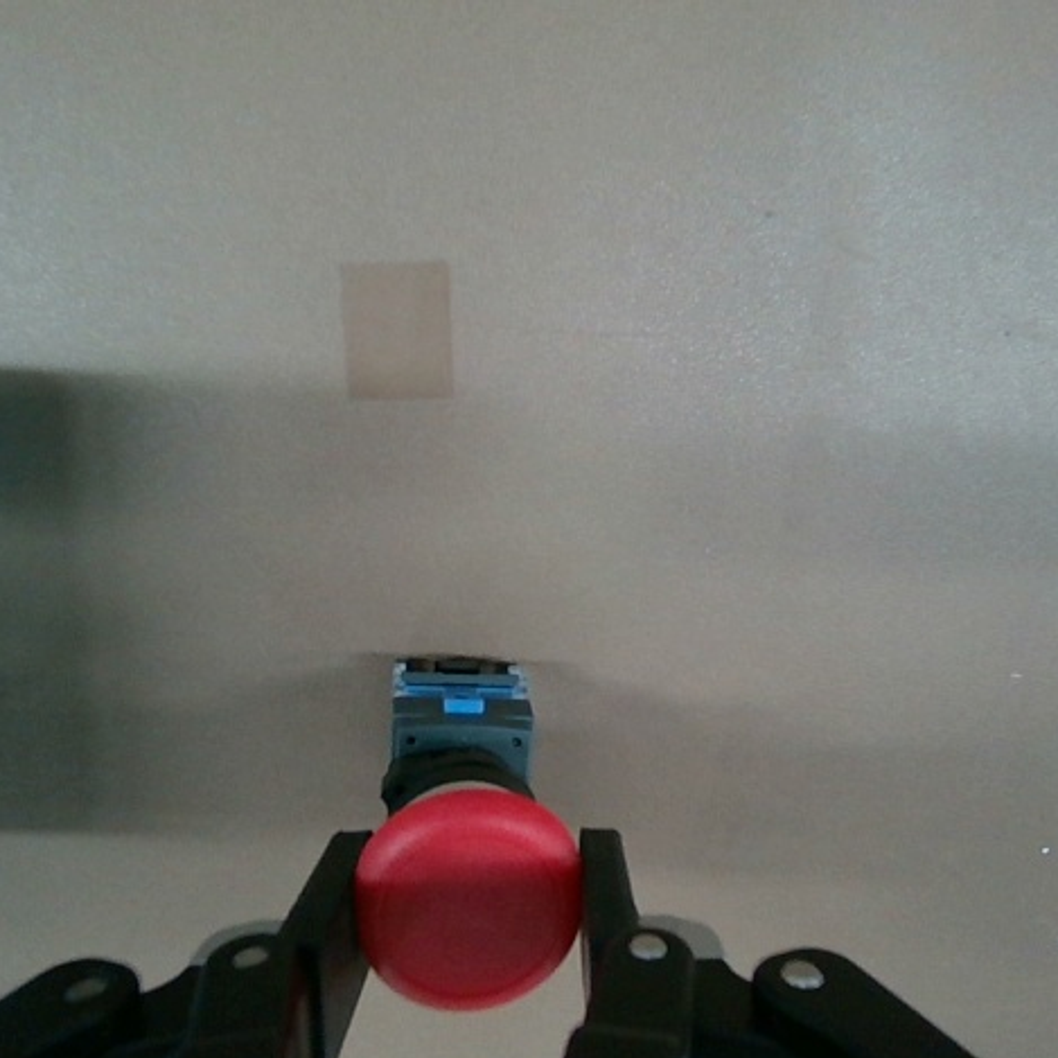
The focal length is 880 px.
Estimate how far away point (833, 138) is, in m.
0.19
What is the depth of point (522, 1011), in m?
0.23
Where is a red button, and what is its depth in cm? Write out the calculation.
Location: (465, 885)
Edges: (355, 900), (580, 900)
Span in pixels = 580 - 355 = 225 px
Actual span: about 3.6 cm
Distance = focal length * actual span / span in pixels = 880 * 3.6 / 225 = 14.1 cm
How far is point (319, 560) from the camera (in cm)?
20.1
